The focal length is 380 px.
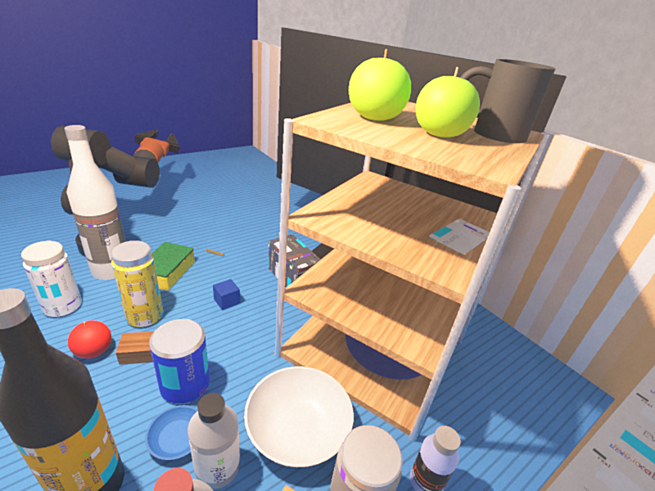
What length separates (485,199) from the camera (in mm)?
714

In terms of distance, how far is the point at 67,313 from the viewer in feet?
2.252

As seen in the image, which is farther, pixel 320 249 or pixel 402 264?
pixel 320 249

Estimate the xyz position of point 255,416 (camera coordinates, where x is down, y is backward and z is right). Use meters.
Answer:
(0.244, -0.542, -0.103)

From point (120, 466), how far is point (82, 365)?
0.172m

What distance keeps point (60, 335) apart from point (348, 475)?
1.781 feet

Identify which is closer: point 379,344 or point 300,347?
point 379,344

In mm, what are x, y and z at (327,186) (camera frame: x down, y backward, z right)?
(-139, -901, -1)

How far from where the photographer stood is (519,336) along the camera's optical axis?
76.8 centimetres

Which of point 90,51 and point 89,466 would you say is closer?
point 89,466

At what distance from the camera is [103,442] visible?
1.365 feet

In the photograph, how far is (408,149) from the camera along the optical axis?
1.313 feet

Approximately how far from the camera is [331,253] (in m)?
0.691

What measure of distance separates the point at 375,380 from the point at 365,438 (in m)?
0.182

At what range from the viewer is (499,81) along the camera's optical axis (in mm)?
440

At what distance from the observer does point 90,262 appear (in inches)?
29.99

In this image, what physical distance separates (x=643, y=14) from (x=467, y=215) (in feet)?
7.391
